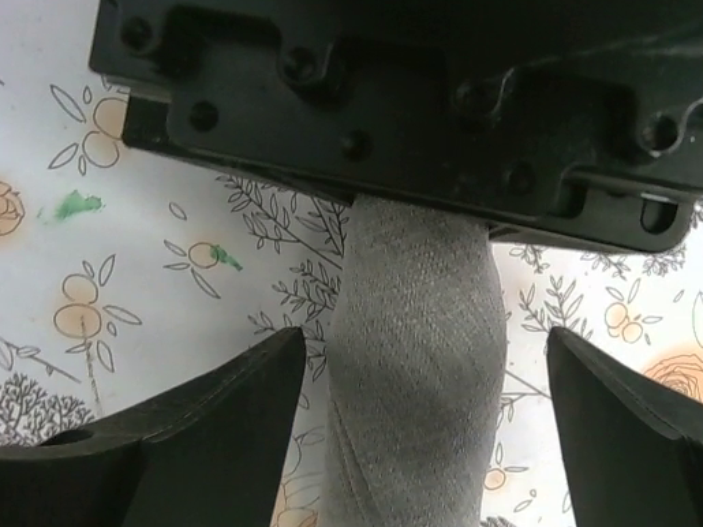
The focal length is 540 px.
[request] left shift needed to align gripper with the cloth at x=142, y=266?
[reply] Yes.
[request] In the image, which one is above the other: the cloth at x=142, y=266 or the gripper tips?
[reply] The cloth at x=142, y=266.
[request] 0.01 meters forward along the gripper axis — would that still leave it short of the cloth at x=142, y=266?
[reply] Yes.
